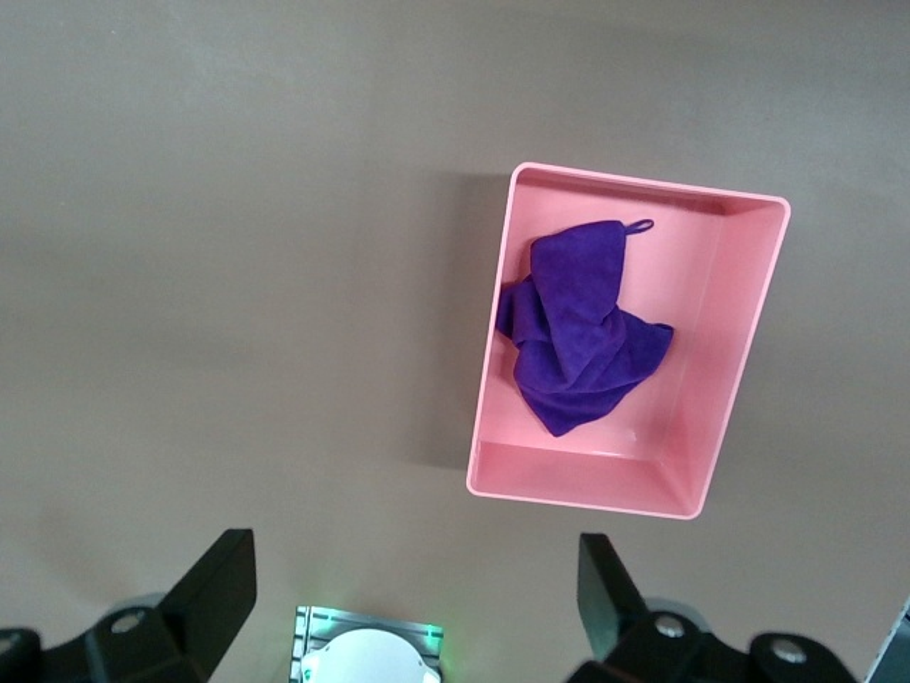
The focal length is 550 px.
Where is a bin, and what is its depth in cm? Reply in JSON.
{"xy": [597, 491], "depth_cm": 57.8}
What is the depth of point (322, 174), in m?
0.552
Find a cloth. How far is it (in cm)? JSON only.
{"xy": [575, 335], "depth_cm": 54.4}
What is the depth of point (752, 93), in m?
0.524
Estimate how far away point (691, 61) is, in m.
0.517
